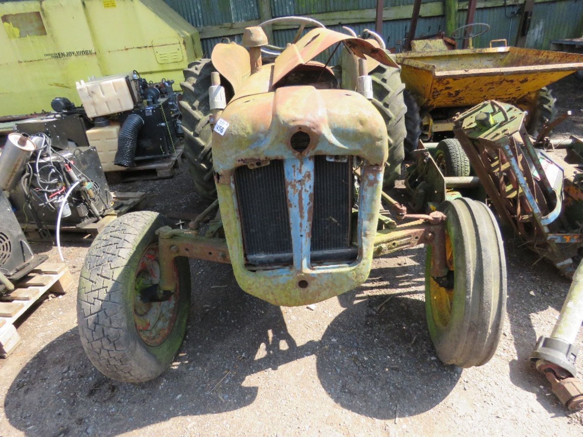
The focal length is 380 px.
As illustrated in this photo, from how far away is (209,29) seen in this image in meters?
9.34

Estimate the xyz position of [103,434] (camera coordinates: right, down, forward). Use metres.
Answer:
(-1.09, 1.25, 2.20)

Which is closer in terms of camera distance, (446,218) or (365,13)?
(446,218)

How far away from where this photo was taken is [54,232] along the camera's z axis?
4.26 metres

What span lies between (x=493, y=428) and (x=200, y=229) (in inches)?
84.7

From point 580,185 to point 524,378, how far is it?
1.66 metres

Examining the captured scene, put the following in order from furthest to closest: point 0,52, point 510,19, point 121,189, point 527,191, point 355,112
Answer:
point 510,19, point 0,52, point 121,189, point 527,191, point 355,112

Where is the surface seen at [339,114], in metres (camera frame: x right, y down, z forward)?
(0.24, -0.51, 1.86)

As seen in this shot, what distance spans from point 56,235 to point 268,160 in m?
3.33

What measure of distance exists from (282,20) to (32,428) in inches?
143

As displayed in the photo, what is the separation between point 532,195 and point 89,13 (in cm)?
862

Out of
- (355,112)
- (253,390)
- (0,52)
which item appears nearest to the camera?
(355,112)

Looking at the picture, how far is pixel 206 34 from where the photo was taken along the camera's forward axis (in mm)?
9391

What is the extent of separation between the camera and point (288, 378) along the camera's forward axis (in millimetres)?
2447

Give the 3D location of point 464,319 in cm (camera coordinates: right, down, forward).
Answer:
(97, 57, 212)

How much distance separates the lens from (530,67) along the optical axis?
4.91 m

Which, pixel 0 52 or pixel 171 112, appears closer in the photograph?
pixel 171 112

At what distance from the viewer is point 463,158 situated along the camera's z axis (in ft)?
13.2

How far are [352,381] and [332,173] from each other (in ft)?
4.39

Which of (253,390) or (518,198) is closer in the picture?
(253,390)

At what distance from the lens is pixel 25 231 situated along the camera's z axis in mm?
4258

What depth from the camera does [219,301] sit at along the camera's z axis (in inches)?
125

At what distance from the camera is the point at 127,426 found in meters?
2.23
